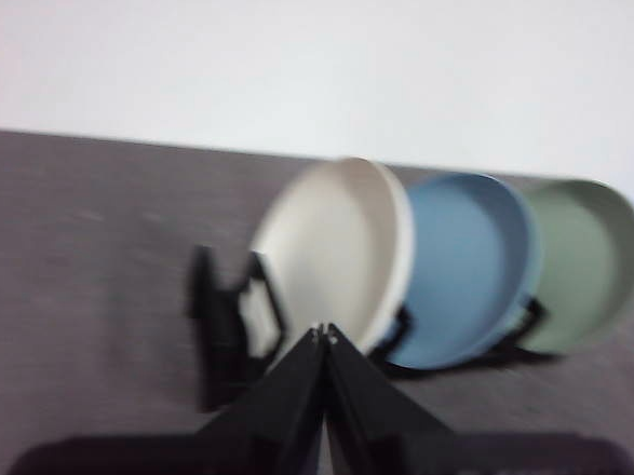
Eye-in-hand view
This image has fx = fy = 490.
Query: Depth reading at point (56, 231)? A rough figure will do. Tell me briefly.
Result: Roughly 0.53 m.
Query: From this vantage point, how far off is point (331, 57)? A rough figure will do. Tell me briefly.
Result: Looks like 0.77 m.
Query: Quick one: depth of point (346, 229)? A rough figure will do. Tell me briefly.
Result: Maybe 0.45 m.
Query: How far apart are point (362, 339) and point (593, 298) in real space, point to point? A rough figure will do. Tell me briefly.
Result: roughly 0.30 m
Query: How far does point (593, 298) lie from the point of view of this shot? A rough figure will do. Answer in a sentence.
Result: Its depth is about 0.51 m.
Query: Compute the depth of point (192, 56) in camera coordinates. A rough figure will do. Answer in a sentence.
Result: That's 0.71 m.
Query: Camera distance of point (314, 127)? A rough figure will do. Tell me briefly.
Result: Roughly 0.84 m.
Query: Quick one: depth of point (362, 339)? A rough figure will do. Tell me briefly.
Result: Around 0.35 m.
